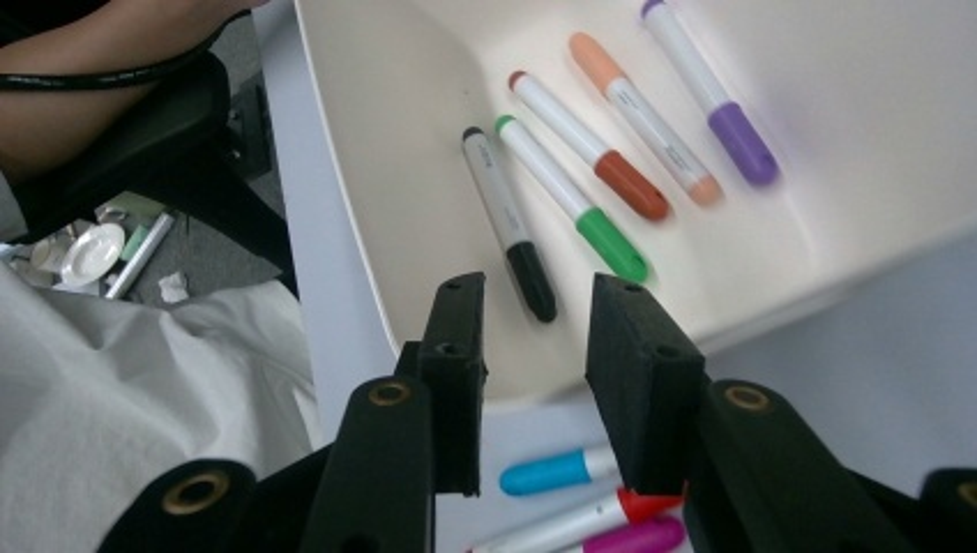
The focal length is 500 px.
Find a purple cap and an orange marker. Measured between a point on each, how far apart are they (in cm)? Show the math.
Purple cap: pixel (738, 134), depth: about 25.3 cm
Orange marker: pixel (616, 171), depth: about 26.9 cm
Gap in the image plane: about 6.1 cm
Depth gap = 26.9 - 25.3 = 1.6 cm
Total distance = sqrt(gap in the image plane^2 + depth gap^2) = sqrt(6.1^2 + 1.6^2) = 6.3 cm
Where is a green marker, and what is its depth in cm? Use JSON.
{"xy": [623, 259], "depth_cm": 25.9}
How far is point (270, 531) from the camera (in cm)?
6.1
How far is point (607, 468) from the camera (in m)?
0.245
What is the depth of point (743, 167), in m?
0.253
